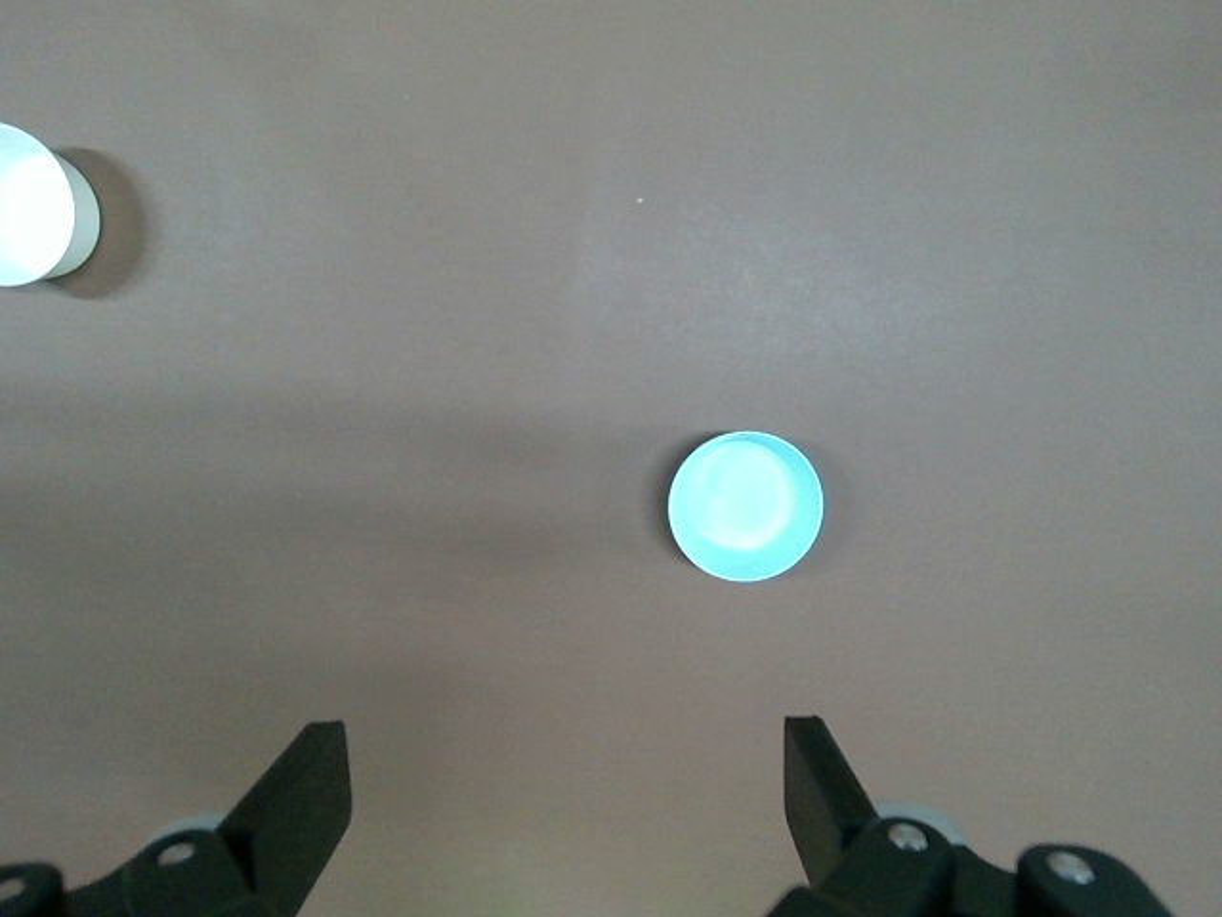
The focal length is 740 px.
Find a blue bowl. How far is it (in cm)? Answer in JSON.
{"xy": [745, 509], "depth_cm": 60.3}
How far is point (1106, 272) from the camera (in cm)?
57.1
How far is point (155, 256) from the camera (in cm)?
60.9
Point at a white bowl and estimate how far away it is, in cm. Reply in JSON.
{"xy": [29, 205], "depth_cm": 57.1}
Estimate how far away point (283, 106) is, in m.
0.58
